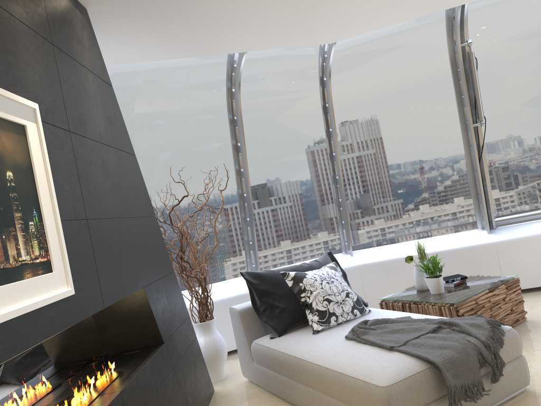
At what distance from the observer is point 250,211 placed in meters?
5.37

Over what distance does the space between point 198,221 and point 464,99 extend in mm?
3290

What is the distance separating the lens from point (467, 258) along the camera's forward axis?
5362 millimetres

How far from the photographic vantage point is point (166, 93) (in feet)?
16.3

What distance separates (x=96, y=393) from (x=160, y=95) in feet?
11.2

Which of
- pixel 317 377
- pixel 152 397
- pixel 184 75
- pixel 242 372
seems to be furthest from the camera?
pixel 184 75

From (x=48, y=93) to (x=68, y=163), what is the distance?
1.07 feet

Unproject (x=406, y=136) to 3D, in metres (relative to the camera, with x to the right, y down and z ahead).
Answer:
(1.64, -0.80, 5.63)

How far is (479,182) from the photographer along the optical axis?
5320 millimetres

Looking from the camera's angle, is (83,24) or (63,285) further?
(83,24)

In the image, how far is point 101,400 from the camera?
2161mm

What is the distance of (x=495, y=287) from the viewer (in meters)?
4.13

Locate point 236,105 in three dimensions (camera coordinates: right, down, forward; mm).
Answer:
(-366, -1062, 5105)

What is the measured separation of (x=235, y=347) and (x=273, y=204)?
1727 mm

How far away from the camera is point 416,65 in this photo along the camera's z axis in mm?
5353

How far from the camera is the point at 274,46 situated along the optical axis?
13.7ft

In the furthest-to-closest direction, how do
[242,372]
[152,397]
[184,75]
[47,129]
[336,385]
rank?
1. [184,75]
2. [242,372]
3. [336,385]
4. [152,397]
5. [47,129]

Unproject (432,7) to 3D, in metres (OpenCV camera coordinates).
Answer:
(1.40, -1.68, 4.02)

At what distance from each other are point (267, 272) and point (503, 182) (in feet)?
10.7

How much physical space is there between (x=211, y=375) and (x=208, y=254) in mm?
1573

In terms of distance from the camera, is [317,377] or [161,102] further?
[161,102]

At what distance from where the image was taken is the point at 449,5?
4067mm
